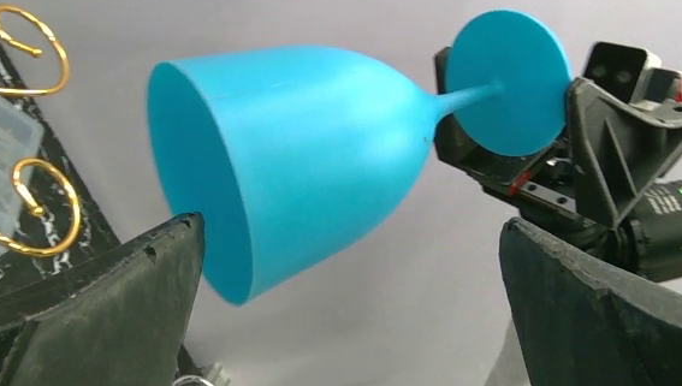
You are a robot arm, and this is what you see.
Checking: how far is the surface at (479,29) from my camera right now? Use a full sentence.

The estimated depth of the surface at (479,29) from the camera is 258 mm.

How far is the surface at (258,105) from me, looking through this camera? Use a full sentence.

The surface at (258,105) appears at a camera distance of 150 mm.

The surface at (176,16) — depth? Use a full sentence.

The image puts the surface at (176,16) at a depth of 733 mm.

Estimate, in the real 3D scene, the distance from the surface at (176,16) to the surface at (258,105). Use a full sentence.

In the real scene, the surface at (176,16) and the surface at (258,105) are separated by 660 mm, point to point.

